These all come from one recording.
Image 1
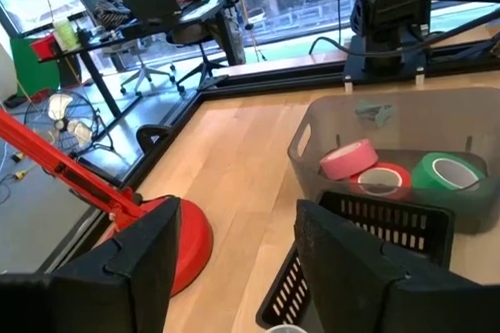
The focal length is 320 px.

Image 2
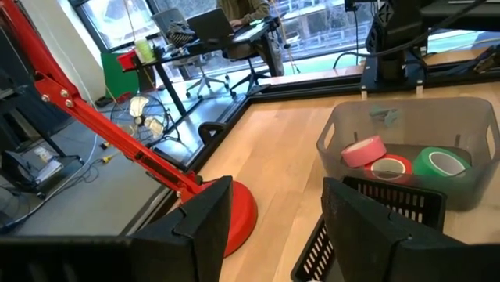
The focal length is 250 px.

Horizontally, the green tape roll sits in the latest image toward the right.
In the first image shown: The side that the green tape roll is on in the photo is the right.
